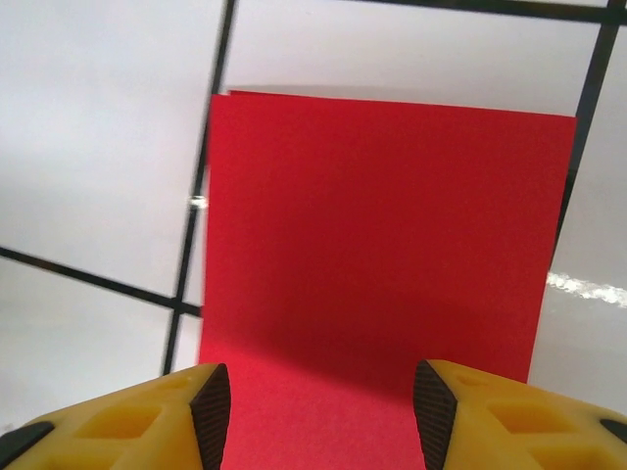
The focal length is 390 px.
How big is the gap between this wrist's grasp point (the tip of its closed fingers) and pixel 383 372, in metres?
0.03

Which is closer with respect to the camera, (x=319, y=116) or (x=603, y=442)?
(x=603, y=442)

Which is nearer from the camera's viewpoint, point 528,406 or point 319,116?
point 528,406

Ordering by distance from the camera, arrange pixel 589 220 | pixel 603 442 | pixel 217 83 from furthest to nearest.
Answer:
1. pixel 217 83
2. pixel 589 220
3. pixel 603 442

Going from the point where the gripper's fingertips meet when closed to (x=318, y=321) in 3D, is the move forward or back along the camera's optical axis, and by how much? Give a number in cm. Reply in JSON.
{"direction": "forward", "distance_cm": 2.1}

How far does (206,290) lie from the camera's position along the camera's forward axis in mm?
122

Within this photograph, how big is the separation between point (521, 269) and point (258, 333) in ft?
0.25

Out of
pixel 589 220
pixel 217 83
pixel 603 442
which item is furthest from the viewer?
pixel 217 83

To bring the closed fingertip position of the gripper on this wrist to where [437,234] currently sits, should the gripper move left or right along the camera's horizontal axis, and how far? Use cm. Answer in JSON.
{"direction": "right", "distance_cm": 3.1}

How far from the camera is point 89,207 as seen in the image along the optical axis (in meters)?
0.13

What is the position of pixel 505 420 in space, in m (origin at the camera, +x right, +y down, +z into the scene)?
(0.035, 0.033, 0.070)

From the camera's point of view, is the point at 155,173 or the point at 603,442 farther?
the point at 155,173

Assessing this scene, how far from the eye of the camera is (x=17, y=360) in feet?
0.47

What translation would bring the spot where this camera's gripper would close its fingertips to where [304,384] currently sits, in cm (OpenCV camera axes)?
(-0.5, 0.9, 2.3)

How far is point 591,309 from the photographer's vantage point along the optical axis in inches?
3.82

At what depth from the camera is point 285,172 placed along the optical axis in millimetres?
113

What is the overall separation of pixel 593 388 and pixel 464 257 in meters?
0.05

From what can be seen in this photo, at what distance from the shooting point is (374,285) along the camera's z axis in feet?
0.36

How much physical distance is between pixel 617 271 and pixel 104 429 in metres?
0.12

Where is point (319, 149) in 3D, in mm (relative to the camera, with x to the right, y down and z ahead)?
(2, -26, 110)

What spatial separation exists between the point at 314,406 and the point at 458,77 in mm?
101

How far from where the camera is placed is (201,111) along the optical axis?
11.8cm

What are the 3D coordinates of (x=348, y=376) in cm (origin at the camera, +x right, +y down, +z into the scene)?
(1.0, 4.0, 11.3)

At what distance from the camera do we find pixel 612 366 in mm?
97

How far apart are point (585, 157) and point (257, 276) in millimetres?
93

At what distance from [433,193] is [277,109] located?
0.165 ft

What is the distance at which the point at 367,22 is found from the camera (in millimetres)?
105
